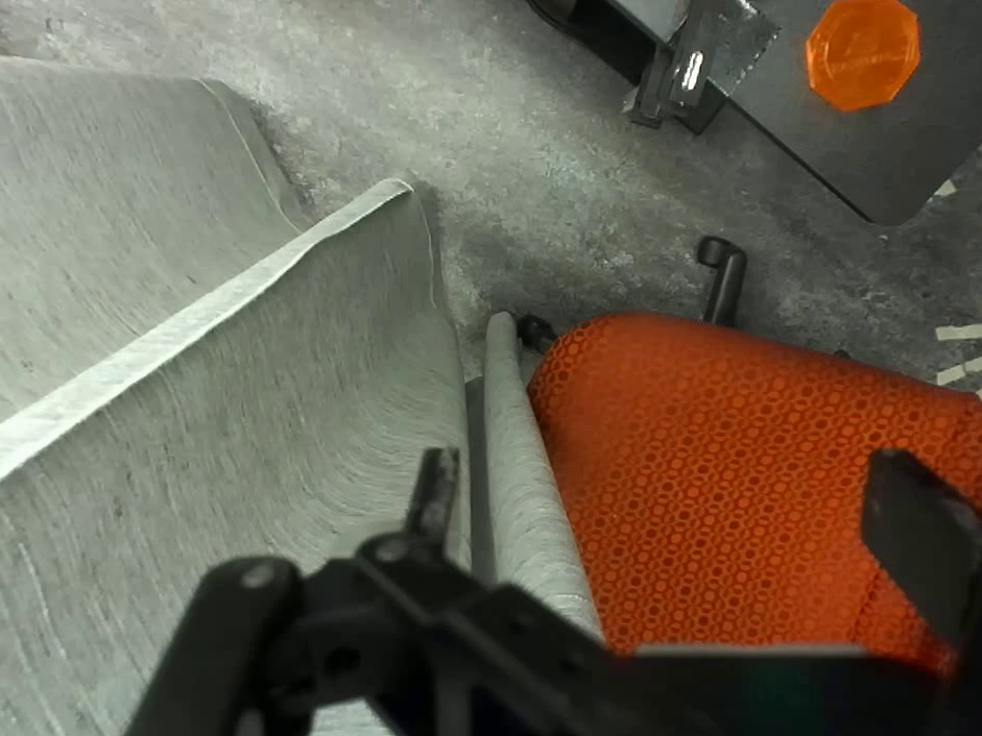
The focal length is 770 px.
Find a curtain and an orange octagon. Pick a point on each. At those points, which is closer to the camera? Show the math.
Curtain: pixel (290, 417), depth ≈ 53.9 cm
Orange octagon: pixel (864, 52), depth ≈ 46.0 cm
Depths: 46.0 < 53.9
Closer: orange octagon
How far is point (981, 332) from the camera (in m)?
1.420
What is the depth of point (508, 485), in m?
0.649
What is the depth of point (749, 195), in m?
1.343
